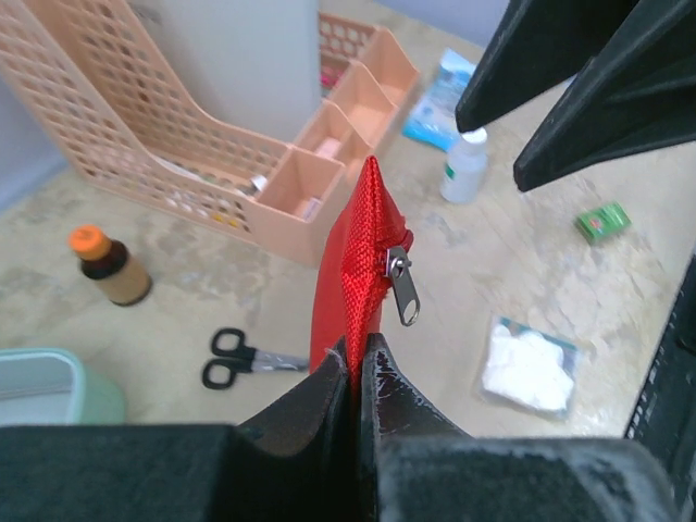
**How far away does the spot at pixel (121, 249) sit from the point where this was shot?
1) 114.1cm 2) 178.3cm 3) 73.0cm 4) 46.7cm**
4

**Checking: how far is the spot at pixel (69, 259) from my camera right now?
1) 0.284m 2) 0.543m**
2

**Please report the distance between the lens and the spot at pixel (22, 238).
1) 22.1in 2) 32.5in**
1

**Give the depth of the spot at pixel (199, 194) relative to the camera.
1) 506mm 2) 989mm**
1

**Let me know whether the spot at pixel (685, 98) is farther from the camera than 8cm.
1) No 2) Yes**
2

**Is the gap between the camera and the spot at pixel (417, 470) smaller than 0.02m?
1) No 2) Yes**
1

